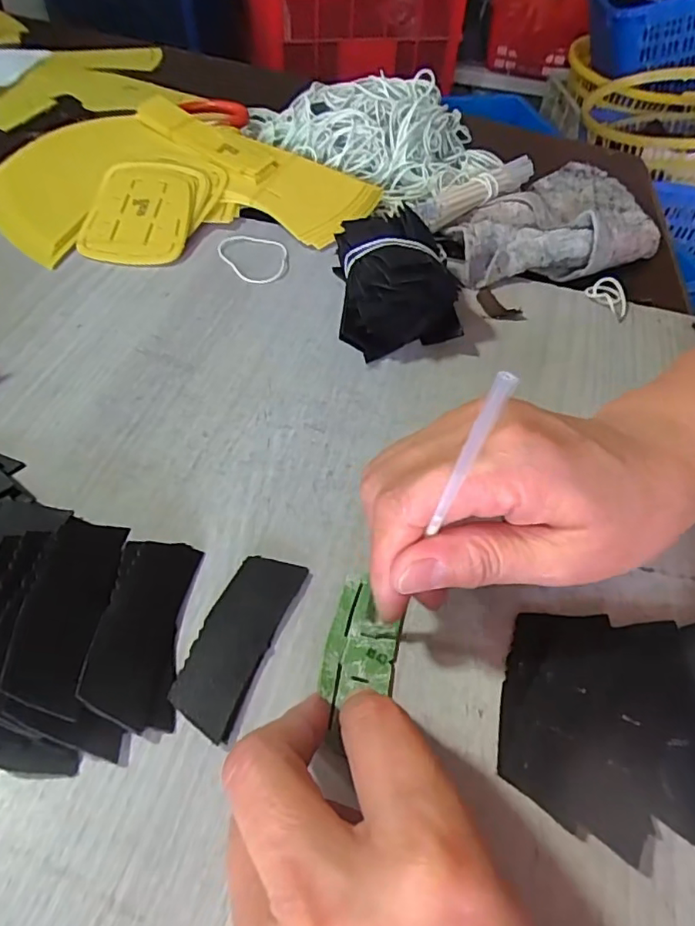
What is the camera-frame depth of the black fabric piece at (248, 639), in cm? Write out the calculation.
Edge pixels: (275, 559), (193, 726)
True size across the line of sight ~ 7.4 cm
Size in the image = sqrt((275 - 193)**2 + (726 - 559)**2) = 186 px
Focal length ~ 560 px
Depth = focal length * true size / size in the image = 560 * 7.4 / 186 = 22.3 cm
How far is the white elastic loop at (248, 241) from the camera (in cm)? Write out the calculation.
Edge pixels: (217, 253), (289, 265)
True size across the line of sight ~ 5.1 cm
Size in the image = sqrt((289 - 217)**2 + (265 - 253)**2) = 73 px
Depth = focal length * true size / size in the image = 560 * 5.1 / 73 = 39.1 cm
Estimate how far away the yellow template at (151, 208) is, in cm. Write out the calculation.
Edge pixels: (77, 251), (224, 175)
True size across the line of sight ~ 11.7 cm
Size in the image = sqrt((224 - 77)**2 + (251 - 175)**2) = 165 px
Depth = focal length * true size / size in the image = 560 * 11.7 / 165 = 39.7 cm
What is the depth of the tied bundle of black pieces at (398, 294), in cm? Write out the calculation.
Edge pixels: (400, 208), (400, 349)
True size across the line of sight ~ 8.5 cm
Size in the image = 349 - 208 = 141 px
Depth = focal length * true size / size in the image = 560 * 8.5 / 141 = 33.8 cm
